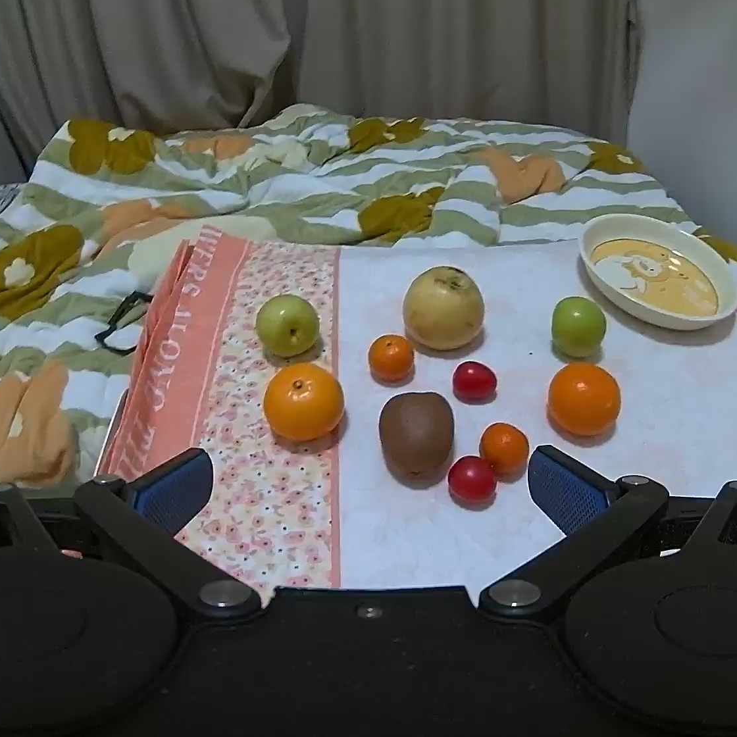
For the large orange located at [302, 397] to end up at the red tomato located at [474, 381], does it shift right or left?
Answer: right
With an aperture of 140 millimeters, is the gripper wide enough for the large orange located at [302, 397]?
Answer: yep
Toward which side of the frame must the large orange located at [302, 397] be moved to get to the kiwi? Say left or right.
Answer: right
